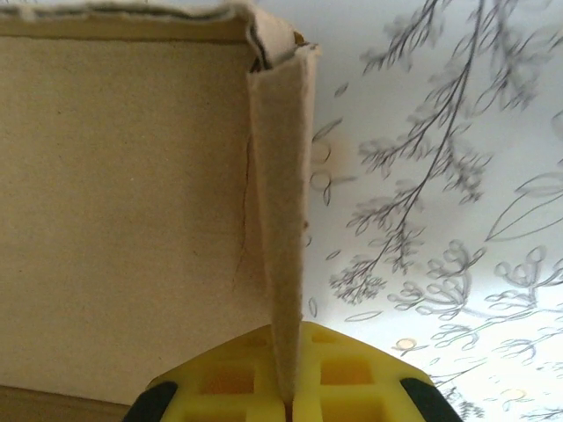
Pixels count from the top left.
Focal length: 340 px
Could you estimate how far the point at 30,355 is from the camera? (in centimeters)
13.9 cm
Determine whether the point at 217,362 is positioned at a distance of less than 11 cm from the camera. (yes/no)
Yes
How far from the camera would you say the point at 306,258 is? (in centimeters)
11.5 cm
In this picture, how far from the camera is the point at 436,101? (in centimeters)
7.9 cm
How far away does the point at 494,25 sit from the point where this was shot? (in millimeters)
69 mm
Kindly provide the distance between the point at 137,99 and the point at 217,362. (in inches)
2.6 in
